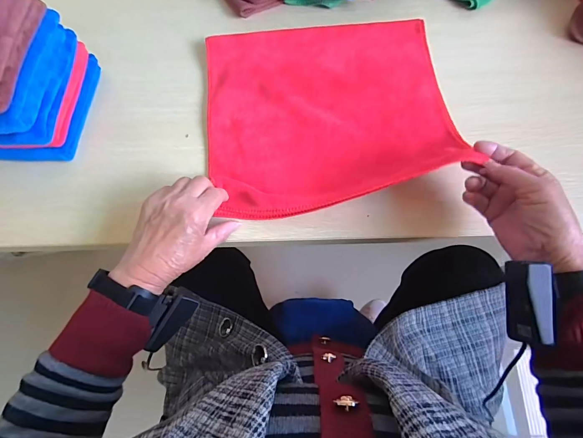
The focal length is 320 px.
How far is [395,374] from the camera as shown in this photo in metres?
0.203

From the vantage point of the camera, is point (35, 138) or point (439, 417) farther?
point (35, 138)

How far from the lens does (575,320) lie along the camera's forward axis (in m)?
0.262

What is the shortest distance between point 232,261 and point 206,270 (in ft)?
0.200

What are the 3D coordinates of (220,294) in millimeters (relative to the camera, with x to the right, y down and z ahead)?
(-166, 177, 749)

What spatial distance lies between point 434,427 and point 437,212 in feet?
0.920

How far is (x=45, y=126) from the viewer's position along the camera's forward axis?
394mm

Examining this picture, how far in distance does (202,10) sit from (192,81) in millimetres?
155

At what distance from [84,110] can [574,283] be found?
0.616m

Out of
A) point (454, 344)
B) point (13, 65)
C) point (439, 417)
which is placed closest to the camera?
point (439, 417)

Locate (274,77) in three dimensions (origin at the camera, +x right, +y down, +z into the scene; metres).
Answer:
(-0.026, -0.208, 0.475)

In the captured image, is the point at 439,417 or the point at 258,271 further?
the point at 258,271

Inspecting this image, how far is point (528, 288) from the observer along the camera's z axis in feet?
0.878

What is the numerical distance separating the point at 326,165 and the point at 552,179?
0.776 ft

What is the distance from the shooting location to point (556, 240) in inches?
11.41

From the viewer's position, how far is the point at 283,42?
50.1 cm

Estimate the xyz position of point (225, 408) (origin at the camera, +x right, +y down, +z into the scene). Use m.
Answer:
(-0.038, 0.110, 0.187)

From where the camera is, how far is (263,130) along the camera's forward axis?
1.464ft

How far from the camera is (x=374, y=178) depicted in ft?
1.314

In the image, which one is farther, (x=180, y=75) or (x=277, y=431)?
(x=180, y=75)

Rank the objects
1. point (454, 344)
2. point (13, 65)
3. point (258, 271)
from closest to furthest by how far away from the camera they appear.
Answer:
point (13, 65) < point (454, 344) < point (258, 271)

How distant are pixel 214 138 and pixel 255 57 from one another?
15.5cm

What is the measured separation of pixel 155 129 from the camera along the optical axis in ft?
1.518
